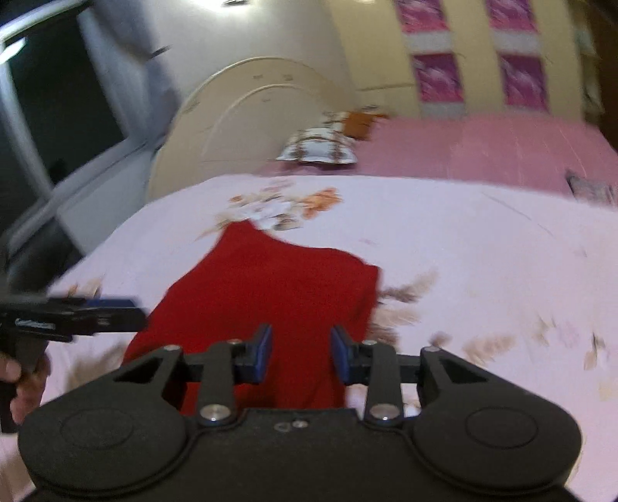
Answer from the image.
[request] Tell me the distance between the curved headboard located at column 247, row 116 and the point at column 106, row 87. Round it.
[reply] ~76 centimeters
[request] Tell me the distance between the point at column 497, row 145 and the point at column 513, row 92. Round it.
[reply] ~121 centimeters
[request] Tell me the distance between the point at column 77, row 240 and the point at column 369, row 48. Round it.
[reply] ~241 centimeters
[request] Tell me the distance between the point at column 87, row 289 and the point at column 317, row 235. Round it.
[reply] ~48 centimeters
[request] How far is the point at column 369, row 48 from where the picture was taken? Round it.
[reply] ~183 centimeters
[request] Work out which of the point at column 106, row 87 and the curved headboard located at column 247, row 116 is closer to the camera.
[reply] The point at column 106, row 87
